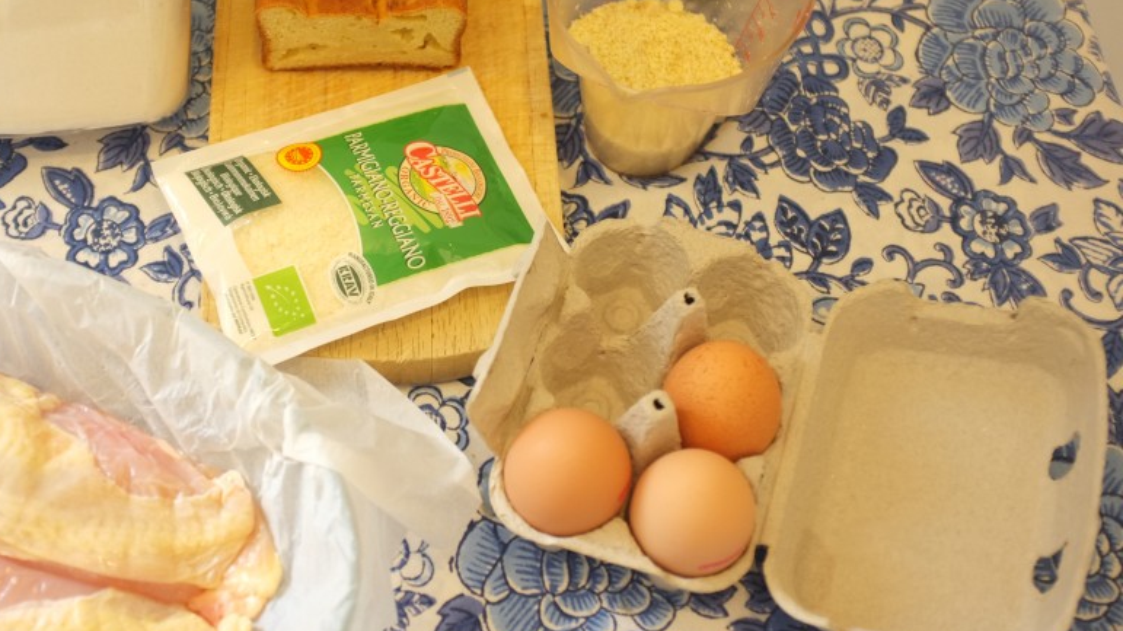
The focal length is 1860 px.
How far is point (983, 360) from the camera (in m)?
0.748
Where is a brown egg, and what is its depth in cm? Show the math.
Pixel: (567, 471)
Edge pixels: (503, 488), (629, 455)
Apparent size = sqrt((629 - 503)**2 + (488 - 455)**2) = 130 px
Physical size ~ 4.8 cm
Depth = focal length * physical size / apparent size = 1860 * 4.8 / 130 = 68.7 cm
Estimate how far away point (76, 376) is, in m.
0.715
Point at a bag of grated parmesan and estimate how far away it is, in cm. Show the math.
Pixel: (353, 214)
Edge pixels: (191, 254), (522, 172)
Apparent size = sqrt((522 - 191)**2 + (254 - 172)**2) = 341 px
Physical size ~ 14.4 cm
Depth = focal length * physical size / apparent size = 1860 * 14.4 / 341 = 78.5 cm
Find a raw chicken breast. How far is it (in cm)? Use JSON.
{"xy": [2, 620], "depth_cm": 64.2}
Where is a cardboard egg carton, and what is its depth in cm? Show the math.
Pixel: (858, 449)
Edge pixels: (509, 305), (1096, 538)
Apparent size = sqrt((1096 - 509)**2 + (538 - 305)**2) = 632 px
Physical size ~ 24.6 cm
Depth = focal length * physical size / apparent size = 1860 * 24.6 / 632 = 72.4 cm
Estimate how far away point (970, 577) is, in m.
0.707
